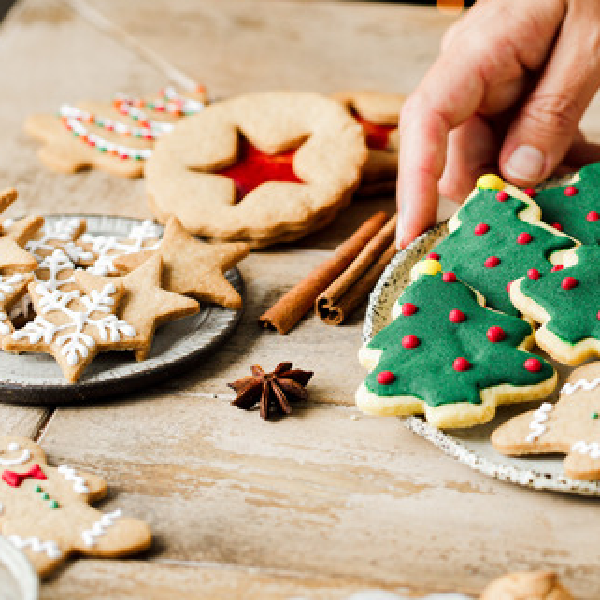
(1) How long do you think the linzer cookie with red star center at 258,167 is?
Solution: 11.5 cm.
